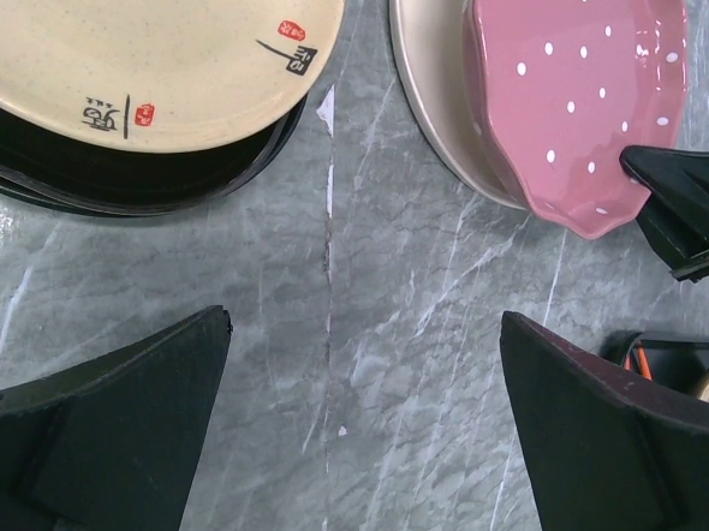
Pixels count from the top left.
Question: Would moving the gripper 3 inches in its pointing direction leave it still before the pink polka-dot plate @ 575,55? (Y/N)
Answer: Y.

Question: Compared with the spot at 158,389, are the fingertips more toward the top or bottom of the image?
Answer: Top.

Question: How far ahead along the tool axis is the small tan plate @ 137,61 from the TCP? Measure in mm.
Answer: 76 millimetres.

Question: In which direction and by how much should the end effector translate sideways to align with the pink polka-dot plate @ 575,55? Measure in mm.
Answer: Right by 111 millimetres.

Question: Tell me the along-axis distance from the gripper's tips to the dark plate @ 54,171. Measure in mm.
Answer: 28 millimetres.

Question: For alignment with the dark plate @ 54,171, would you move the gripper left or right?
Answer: Left.

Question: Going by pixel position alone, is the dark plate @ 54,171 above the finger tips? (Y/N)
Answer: Y.

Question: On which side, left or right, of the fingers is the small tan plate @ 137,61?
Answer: Left.

